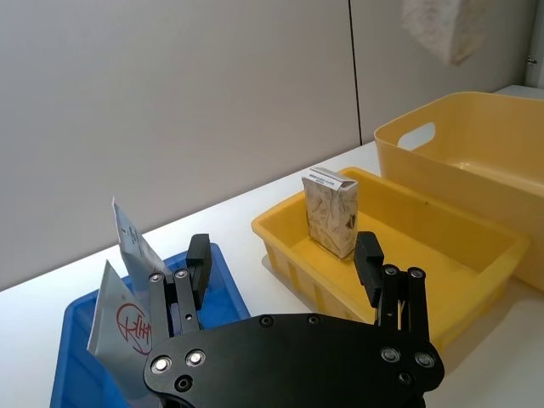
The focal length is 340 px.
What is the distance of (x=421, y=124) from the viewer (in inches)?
19.33

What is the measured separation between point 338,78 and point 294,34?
0.379 ft

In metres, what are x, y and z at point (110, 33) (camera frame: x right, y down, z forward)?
(-0.213, -0.230, 0.436)

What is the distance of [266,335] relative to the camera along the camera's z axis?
0.358 ft

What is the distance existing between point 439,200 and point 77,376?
41.7 cm

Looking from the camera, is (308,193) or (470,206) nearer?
(470,206)

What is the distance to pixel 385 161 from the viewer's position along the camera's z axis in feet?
1.45

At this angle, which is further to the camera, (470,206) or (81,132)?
(81,132)

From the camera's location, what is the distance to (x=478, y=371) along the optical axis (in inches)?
11.03

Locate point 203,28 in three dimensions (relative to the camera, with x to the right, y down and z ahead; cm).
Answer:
(-9.8, -25.7, 47.5)

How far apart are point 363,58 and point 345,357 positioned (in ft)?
1.97

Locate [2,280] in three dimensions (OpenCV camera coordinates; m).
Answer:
(-0.439, 0.118, 0.539)

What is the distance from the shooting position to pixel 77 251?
56.4 centimetres

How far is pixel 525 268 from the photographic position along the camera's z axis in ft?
1.05

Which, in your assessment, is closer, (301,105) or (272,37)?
(272,37)

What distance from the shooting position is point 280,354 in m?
0.10

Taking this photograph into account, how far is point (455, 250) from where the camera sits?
37.0 cm

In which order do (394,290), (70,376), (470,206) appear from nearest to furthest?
(394,290)
(70,376)
(470,206)

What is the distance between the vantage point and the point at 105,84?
462 mm

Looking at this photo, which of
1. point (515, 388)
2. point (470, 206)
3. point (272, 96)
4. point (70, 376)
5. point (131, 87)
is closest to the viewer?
point (515, 388)

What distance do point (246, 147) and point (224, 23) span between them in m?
0.20

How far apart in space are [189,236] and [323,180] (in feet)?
0.87

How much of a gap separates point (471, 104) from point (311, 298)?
38.8cm
